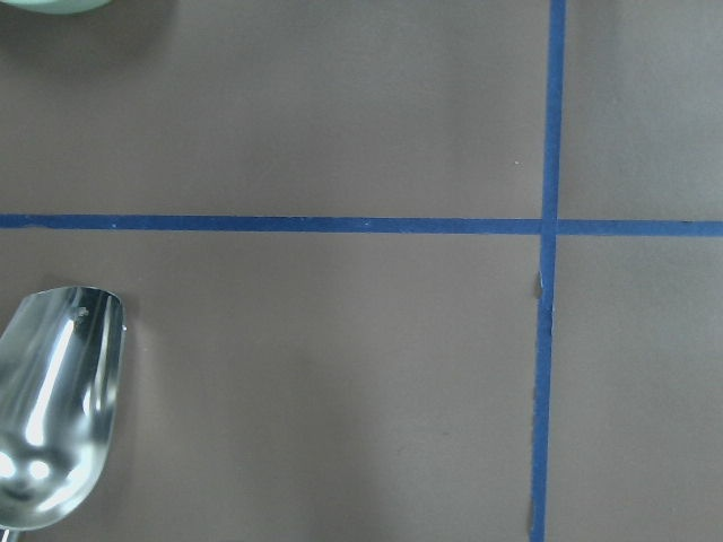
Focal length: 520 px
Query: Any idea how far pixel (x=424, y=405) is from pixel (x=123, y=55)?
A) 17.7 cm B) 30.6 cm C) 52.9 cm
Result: B
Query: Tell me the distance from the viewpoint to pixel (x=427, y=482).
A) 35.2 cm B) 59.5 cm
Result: A
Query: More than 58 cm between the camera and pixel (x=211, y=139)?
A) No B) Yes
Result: A
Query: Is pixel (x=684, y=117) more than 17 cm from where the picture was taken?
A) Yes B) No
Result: A
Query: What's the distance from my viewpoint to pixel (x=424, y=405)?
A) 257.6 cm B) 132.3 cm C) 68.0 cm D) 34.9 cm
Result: D
